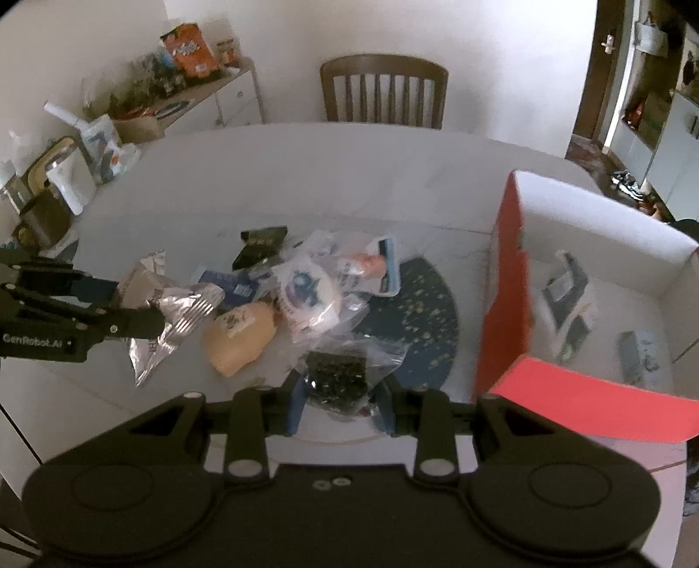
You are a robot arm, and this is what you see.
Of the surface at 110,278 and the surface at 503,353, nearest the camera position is the surface at 503,353.
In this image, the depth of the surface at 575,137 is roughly 82.6 inches.
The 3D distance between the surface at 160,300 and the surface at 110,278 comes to 11.5 inches.
